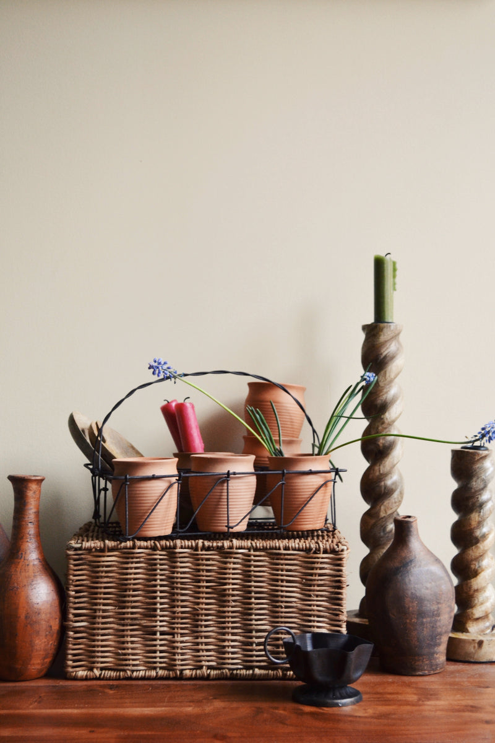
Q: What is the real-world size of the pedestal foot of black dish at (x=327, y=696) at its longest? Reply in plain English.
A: 7.5 cm, roughly.
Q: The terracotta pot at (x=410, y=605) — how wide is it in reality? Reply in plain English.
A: Maybe 9.9 cm.
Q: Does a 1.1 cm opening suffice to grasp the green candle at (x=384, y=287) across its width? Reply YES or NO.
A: NO.
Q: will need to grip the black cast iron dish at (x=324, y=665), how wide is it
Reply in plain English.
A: Roughly 10.5 cm.
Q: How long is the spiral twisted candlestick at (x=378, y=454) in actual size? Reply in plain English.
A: Approximately 40.0 cm.
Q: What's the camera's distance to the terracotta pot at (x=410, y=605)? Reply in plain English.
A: 110.4 cm.
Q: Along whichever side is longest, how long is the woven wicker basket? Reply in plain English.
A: Roughly 31.7 cm at its longest.
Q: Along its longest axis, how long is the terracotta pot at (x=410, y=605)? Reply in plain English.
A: 18.3 cm, roughly.
